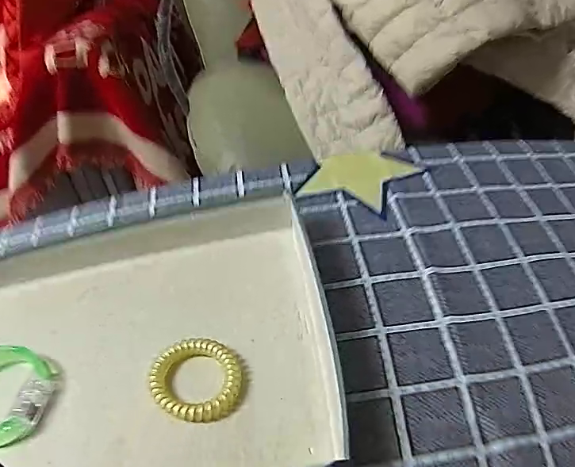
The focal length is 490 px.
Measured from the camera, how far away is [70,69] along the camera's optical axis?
0.791 m

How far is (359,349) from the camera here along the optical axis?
0.274 metres

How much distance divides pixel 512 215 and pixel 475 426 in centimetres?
18.9

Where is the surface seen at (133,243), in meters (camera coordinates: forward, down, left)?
(0.354, 0.006, 0.114)

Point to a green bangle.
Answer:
[4,396]

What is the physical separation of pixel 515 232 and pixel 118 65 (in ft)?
2.481

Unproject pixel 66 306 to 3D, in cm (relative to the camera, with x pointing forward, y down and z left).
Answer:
(32.8, 5.1, 16.1)

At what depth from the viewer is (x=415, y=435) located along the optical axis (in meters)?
0.227

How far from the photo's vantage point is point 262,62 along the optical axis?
849 mm

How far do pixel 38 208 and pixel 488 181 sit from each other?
0.827 metres

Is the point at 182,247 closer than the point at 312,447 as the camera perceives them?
No

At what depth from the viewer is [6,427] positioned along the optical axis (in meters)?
0.243

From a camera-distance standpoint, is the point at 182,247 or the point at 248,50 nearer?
the point at 182,247

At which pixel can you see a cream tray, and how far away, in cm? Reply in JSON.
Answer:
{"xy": [328, 355], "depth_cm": 24.5}

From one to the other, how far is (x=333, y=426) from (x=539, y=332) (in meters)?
0.144

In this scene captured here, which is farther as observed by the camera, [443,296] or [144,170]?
[144,170]

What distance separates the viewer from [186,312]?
0.310 m

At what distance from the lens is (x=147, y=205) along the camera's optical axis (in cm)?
41.4

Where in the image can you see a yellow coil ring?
[197,381]

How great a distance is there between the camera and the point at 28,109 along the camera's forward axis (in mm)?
810
